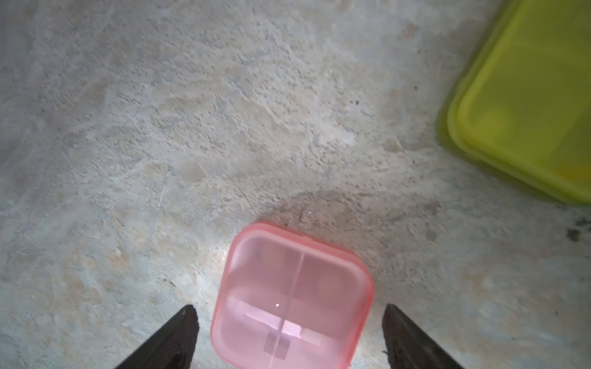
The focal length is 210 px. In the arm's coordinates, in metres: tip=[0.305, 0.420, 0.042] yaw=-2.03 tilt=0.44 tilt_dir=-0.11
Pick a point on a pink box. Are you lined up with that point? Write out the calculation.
Pink box: at (296, 295)
Where the gripper would land: (294, 287)
Gap right in the image ≈ 0.001 m
Gap up in the image ≈ -0.005 m
Image right, in the arm's axes = (cos(yaw), sin(yaw)) = (cos(-2.03), sin(-2.03)) = (-0.443, -0.896)
Image up, in the arm's axes = (-sin(yaw), cos(yaw)) = (0.896, -0.443)
Move = gap right · image right + gap up · image up = 0.001 · (-0.443, -0.896) + (-0.005) · (0.896, -0.443) = (-0.005, 0.001) m
Target = tip + move = (0.305, 0.420) + (-0.005, 0.001) = (0.300, 0.421) m
Distance to move = √((-0.005)² + 0.001²) = 0.005 m
Lined up (within 0.02 m)? 0.005 < 0.02, so yes
